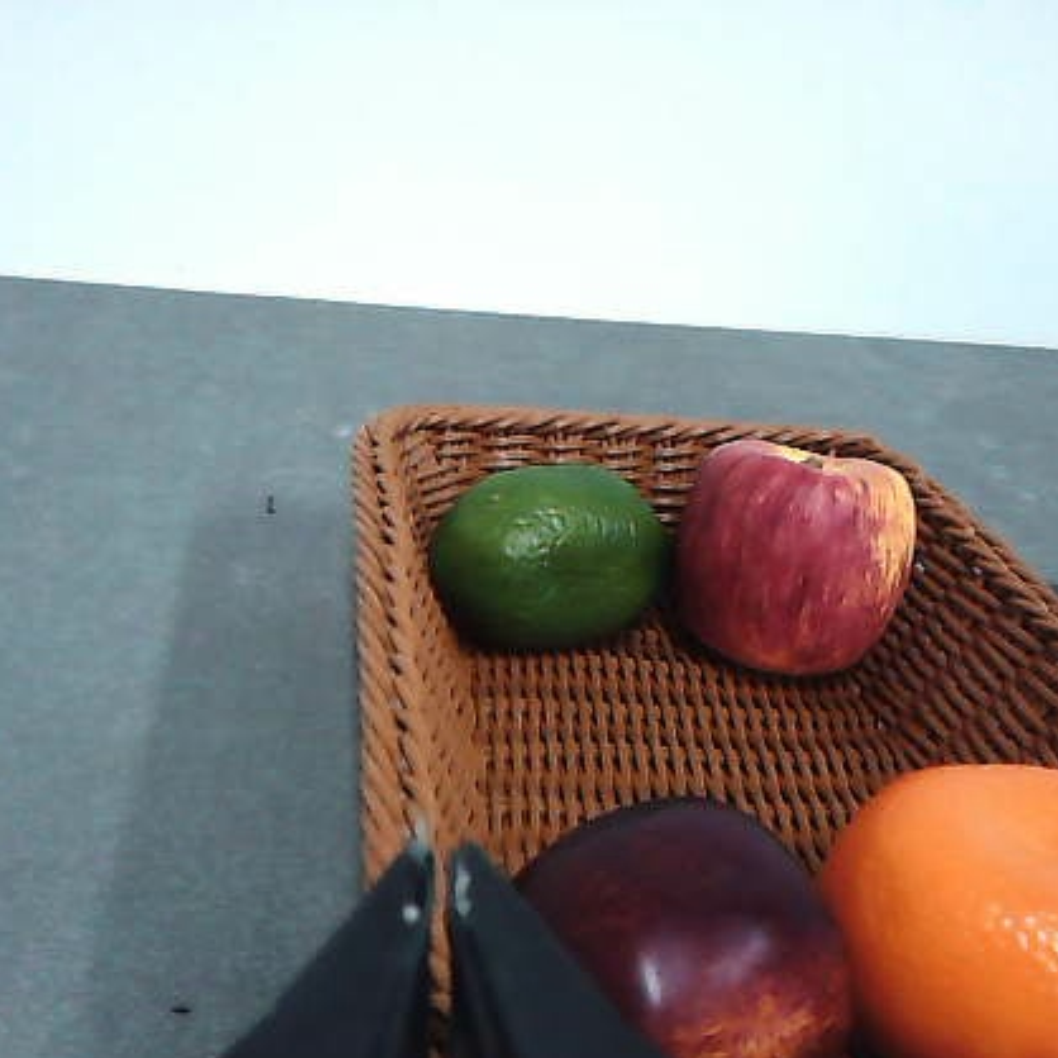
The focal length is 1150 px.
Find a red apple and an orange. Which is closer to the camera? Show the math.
Red apple: pixel (798, 537), depth ~ 33.4 cm
Orange: pixel (1033, 930), depth ~ 20.8 cm
Compare the depths: 20.8 < 33.4
Closer: orange
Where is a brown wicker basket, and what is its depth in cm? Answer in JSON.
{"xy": [494, 747], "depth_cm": 32.7}
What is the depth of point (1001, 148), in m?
0.70
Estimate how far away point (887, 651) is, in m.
0.37
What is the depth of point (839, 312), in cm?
75.0
